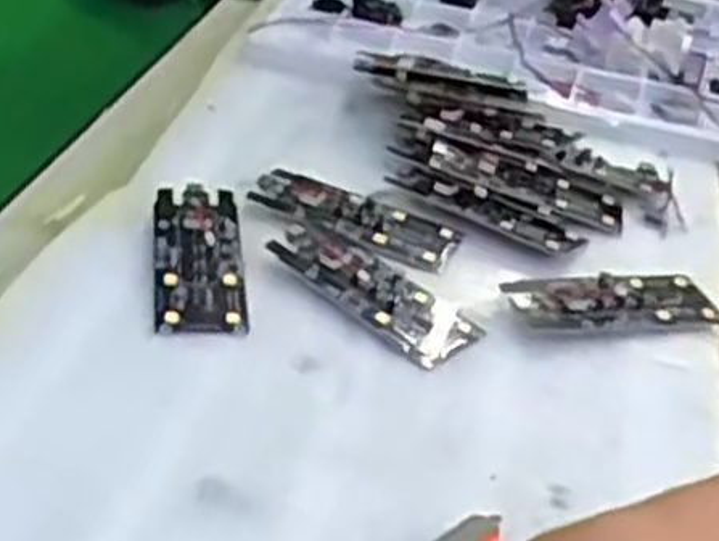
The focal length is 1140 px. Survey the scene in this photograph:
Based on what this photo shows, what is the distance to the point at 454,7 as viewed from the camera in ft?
2.616

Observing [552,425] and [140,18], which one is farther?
[140,18]

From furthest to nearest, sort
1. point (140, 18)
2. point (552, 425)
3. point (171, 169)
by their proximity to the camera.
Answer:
1. point (140, 18)
2. point (171, 169)
3. point (552, 425)

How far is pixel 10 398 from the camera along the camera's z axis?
0.410 metres

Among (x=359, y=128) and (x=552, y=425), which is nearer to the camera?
(x=552, y=425)

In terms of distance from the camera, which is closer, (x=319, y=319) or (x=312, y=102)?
(x=319, y=319)

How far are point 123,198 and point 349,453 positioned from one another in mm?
198

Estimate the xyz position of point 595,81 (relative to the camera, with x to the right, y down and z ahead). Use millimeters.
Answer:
(151, -120, 726)

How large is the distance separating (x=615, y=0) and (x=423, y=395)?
405mm

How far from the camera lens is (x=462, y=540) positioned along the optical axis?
1.212 feet

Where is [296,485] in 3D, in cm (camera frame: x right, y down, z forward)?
(-2.2, 7.6, 39.9)

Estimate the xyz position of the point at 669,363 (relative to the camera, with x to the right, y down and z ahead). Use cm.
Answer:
(13.4, 4.0, 48.8)

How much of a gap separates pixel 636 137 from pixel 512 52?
125 millimetres

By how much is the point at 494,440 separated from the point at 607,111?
1.068ft

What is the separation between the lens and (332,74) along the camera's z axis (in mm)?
694

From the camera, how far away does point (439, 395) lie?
0.451 m

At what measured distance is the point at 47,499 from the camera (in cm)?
37.4

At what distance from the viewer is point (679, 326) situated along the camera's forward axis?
50.8 centimetres

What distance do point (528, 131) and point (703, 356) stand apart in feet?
0.628

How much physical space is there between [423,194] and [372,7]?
24.7cm

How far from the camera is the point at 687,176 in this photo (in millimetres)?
635

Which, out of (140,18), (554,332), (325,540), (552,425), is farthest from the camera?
(140,18)

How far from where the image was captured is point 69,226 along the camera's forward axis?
0.527 meters
